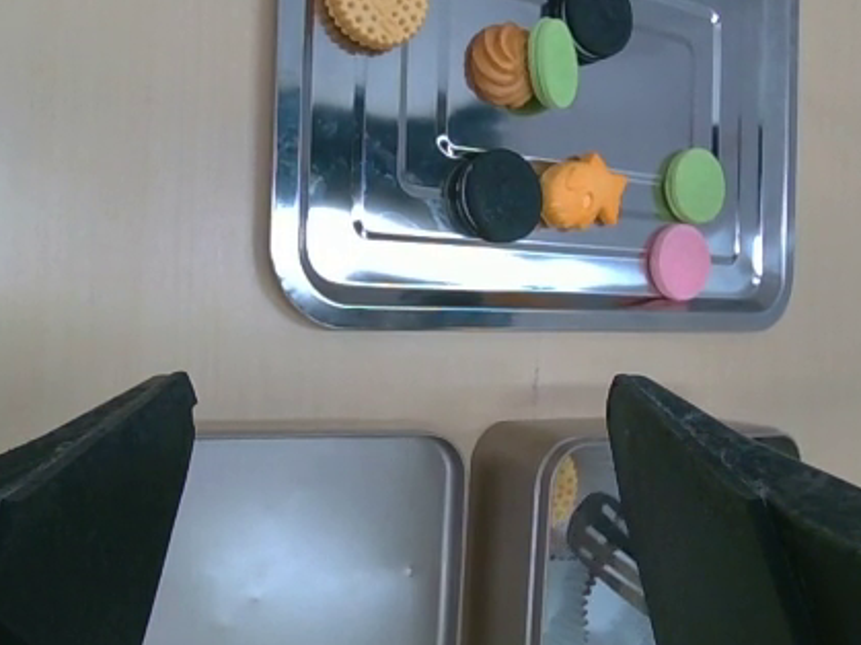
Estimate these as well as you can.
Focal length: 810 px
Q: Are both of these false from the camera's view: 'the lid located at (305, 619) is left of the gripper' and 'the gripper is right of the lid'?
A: no
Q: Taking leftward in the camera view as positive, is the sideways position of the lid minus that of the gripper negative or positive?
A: positive
